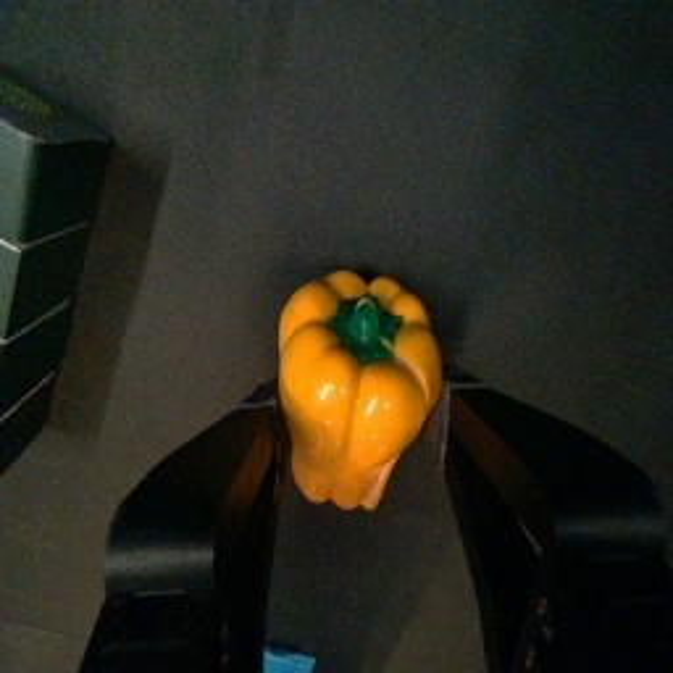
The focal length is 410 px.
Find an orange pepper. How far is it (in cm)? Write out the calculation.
Location: (361, 377)
Endpoints: (279, 390), (437, 390)
Apparent size = 437 - 279 = 158 px
Actual size ≈ 4.3 cm
Distance from the camera = focal length * actual size / apparent size = 410 * 4.3 / 158 = 11.2 cm
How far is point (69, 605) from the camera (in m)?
0.17
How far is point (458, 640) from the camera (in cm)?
18.3
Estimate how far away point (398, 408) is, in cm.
10.4
